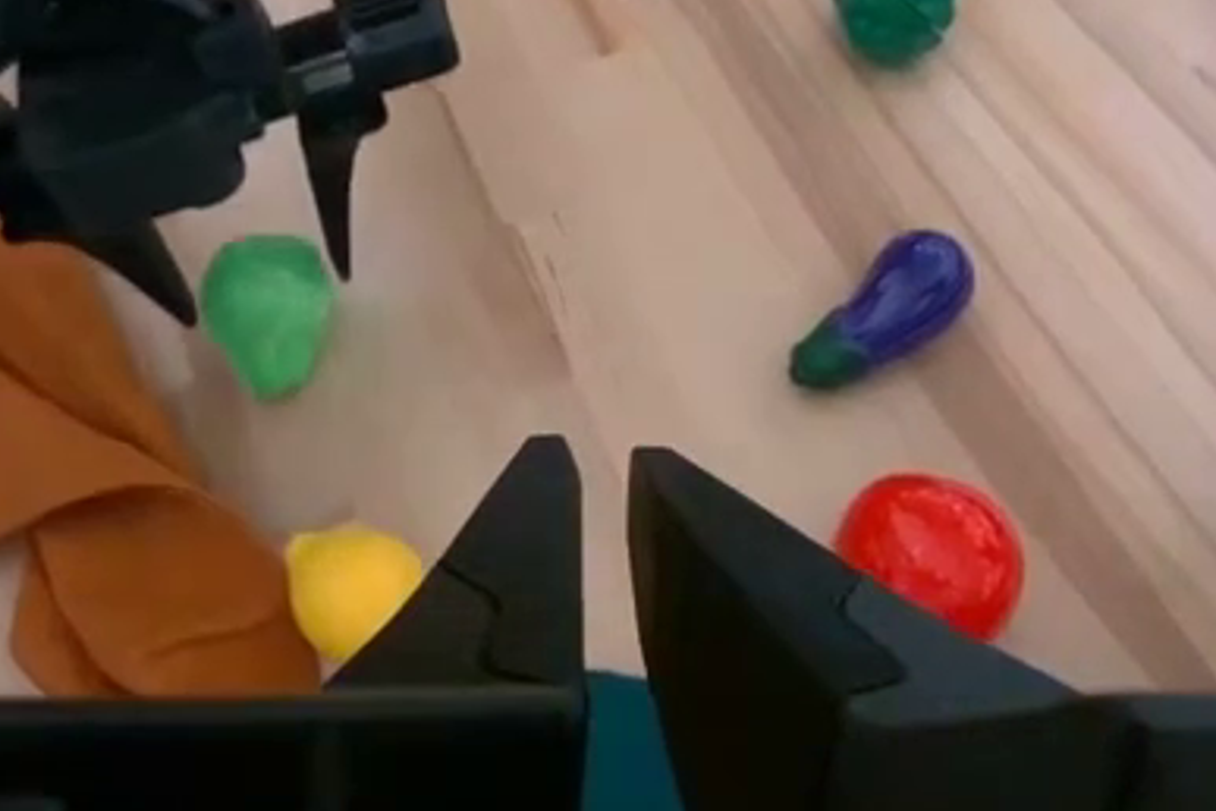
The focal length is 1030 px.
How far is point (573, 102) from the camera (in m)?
0.45
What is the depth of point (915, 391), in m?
0.36
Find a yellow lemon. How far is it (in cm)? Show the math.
Location: (353, 567)
Endpoints: (300, 620), (384, 535)
Apparent span = √((384 − 300)² + (620 − 535)²) = 120 px
True span ≈ 3.7 cm
Distance = focal length × true span / apparent span = 1030 × 3.7 / 120 = 31.8 cm
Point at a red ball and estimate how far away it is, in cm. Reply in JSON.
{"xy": [925, 535], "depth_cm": 30.3}
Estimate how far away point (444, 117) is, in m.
0.46
